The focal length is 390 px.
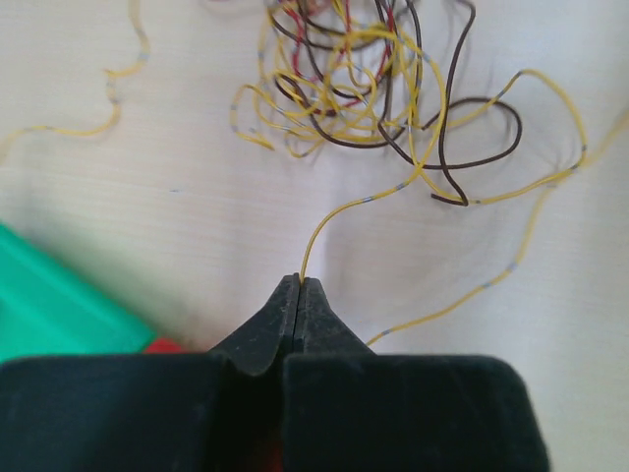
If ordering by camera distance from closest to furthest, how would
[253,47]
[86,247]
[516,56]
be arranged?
[516,56], [253,47], [86,247]

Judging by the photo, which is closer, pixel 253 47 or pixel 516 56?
pixel 516 56

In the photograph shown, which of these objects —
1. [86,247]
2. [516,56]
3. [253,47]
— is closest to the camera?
[516,56]

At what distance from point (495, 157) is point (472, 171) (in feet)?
0.038

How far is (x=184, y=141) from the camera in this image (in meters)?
0.204

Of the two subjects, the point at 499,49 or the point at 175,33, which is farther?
the point at 175,33

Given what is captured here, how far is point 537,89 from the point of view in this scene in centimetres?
17.2

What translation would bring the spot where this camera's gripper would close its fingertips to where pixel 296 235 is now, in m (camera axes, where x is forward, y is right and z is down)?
(0.050, -0.005, -0.019)

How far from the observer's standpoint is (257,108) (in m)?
0.195

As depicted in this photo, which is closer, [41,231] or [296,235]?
[296,235]

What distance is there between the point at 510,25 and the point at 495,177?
6.8 centimetres

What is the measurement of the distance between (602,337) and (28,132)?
12.73 inches

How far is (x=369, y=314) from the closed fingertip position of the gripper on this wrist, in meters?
0.061

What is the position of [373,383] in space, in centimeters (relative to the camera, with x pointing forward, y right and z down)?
(3.2, 0.5, 1.2)

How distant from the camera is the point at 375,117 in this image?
185 millimetres

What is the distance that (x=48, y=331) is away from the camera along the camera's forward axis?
0.584 feet

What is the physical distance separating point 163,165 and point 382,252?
0.126 meters

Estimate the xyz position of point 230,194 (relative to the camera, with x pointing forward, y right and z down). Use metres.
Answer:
(0.203, -0.046, -0.025)

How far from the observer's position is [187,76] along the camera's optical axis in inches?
7.87

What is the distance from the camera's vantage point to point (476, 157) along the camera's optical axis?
179 mm

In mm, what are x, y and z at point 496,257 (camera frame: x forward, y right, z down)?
(183, 86, 7)

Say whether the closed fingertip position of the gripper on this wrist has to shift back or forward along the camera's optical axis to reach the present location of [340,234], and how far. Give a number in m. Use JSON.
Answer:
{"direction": "forward", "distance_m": 0.045}

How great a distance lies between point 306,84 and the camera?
7.44 inches

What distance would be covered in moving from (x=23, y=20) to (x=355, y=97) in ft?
0.633

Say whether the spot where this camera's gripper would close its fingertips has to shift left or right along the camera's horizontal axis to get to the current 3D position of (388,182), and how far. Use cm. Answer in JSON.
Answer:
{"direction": "right", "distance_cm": 4.1}

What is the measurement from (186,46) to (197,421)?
0.692 feet

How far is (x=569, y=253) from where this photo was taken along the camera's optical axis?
17.7 centimetres
